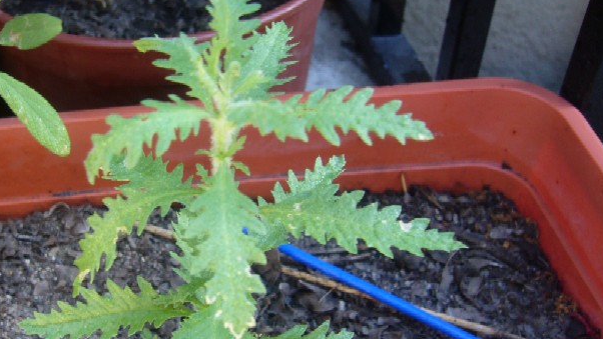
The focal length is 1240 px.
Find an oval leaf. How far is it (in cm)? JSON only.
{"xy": [34, 113], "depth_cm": 52.2}
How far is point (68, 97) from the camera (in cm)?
67.3
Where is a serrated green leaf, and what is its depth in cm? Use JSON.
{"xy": [344, 216], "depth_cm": 44.9}
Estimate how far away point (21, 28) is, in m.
0.561
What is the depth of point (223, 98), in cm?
42.6
